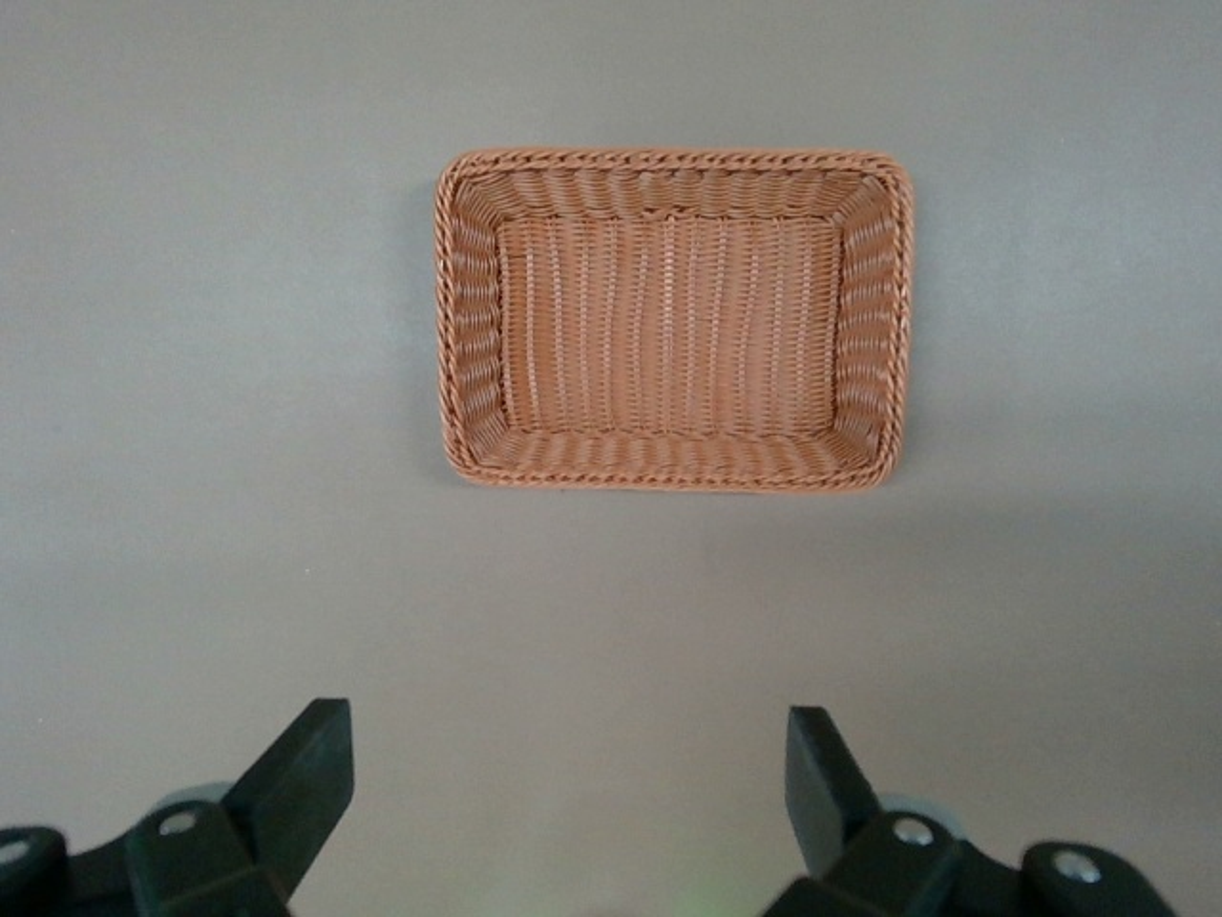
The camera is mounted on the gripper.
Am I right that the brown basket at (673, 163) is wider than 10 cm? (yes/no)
Yes
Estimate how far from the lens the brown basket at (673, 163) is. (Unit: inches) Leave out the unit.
20.9
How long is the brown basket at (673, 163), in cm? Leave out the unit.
34.8
